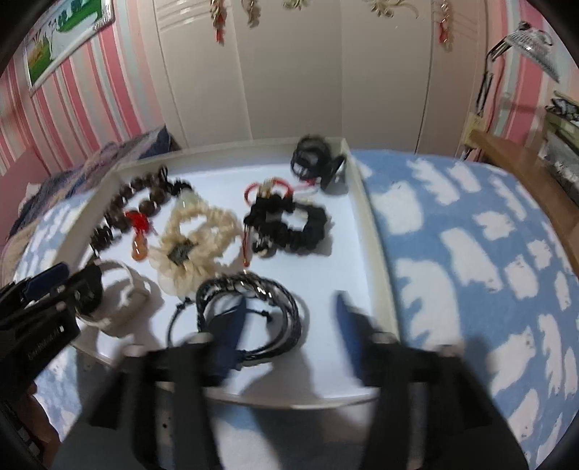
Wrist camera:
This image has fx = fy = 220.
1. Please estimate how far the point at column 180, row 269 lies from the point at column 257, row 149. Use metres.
0.154
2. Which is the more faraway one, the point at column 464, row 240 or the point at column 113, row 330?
point at column 464, row 240
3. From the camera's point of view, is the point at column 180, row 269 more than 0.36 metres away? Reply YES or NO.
NO.
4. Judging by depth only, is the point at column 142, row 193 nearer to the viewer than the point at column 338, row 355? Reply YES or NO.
NO.
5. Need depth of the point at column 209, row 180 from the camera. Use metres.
0.243
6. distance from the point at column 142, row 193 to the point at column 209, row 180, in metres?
0.103
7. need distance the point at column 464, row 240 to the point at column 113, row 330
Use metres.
0.318
